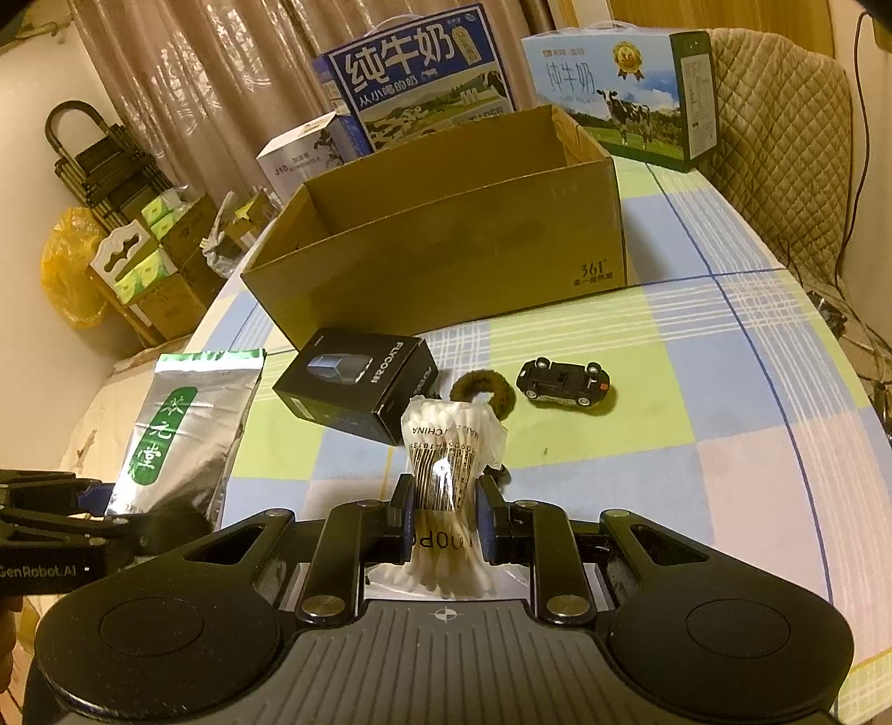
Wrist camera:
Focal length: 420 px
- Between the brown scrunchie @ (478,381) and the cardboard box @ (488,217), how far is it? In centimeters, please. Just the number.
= 12.8
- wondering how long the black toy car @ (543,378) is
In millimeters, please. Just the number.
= 67
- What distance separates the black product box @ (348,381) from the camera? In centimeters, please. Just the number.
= 32.5
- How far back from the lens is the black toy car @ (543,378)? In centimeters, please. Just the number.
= 29.4
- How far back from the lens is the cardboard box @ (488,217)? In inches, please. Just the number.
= 11.9
